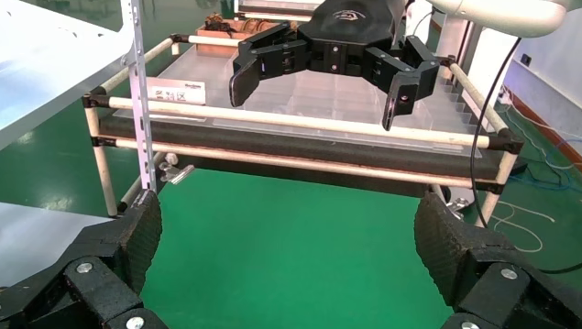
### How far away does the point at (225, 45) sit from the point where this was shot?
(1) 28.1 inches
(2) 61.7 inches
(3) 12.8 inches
2

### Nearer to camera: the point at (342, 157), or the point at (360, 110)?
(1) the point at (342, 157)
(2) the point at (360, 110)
1

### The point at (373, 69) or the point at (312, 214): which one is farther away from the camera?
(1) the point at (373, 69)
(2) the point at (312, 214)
2

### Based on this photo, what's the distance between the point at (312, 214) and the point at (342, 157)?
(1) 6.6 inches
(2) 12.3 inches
2

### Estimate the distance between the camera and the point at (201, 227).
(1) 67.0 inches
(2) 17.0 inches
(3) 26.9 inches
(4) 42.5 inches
3

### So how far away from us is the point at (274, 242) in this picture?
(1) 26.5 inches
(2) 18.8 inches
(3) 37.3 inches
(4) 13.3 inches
1

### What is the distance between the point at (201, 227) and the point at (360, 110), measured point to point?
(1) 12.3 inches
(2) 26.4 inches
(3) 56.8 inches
2

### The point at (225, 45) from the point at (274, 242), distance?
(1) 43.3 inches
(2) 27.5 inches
1

